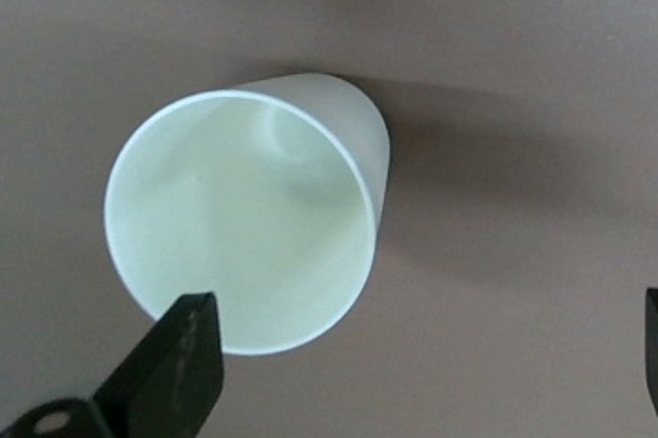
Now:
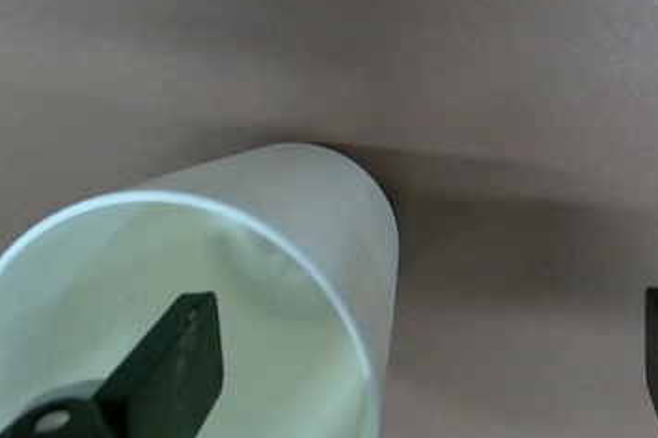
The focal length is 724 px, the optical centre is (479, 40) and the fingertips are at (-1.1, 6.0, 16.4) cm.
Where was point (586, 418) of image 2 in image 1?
[525, 278]
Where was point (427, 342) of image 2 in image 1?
[410, 222]
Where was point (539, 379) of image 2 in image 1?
[492, 250]
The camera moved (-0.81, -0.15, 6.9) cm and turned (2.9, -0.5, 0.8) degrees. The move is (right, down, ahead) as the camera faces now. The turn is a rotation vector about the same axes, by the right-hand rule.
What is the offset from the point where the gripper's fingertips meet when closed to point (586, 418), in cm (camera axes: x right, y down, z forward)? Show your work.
Match in image 1: (525, 278)
Lens distortion: small
Corrected for the turn = (525, 278) rotated by (-2.9, 0.5, -0.8) degrees = (536, 319)
Parallax in y = 319 - 418 = -99 px
Pixels from centre = 319 - 40 = 279 px
Depth = (focal length · move down - pixels from centre · move ahead) / parallax = (724 · (-0.15) - 279 · 6.9) / (-99) = (-108.6 - 1925.1) / (-99) = -2033.7 / (-99) = 20.5 cm
Right of the camera ≈ 3.1 cm
Down from the camera ≈ 10.8 cm
Offset = (right, down, depth) - fingertips = (3.1, 10.8, 20.5) - (-1.1, 6.0, 16.4) = (4.2, 4.8, 4.1) cm
Between the fingers? no
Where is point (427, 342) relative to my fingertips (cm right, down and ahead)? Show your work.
Match in image 1: (410, 222)
Lens distortion: small
Corrected for the turn = (410, 222) rotated by (-2.9, 0.5, -0.8) degrees = (418, 262)
Parallax in y = 262 - 342 = -80 px
Pixels from centre = 262 - 40 = 222 px
Depth = (focal length · move down - pixels from centre · move ahead) / parallax = (724 · (-0.15) - 222 · 6.9) / (-80) = (-108.6 - 1531.8) / (-80) = -1640.4 / (-80) = 20.5 cm
Right of the camera = (x - centre x) · depth / focal length = (427 - 479) · 20.5 / 724 = -1.5 cm
Down from the camera = (y - centre y) · depth / focal length = (342 - 40) · 20.5 / 724 = 8.6 cm
Offset = (right, down, depth) - fingertips = (-1.5, 8.6, 20.5) - (-1.1, 6.0, 16.4) = (-0.4, 2.6, 4.1) cm
Between the fingers? no
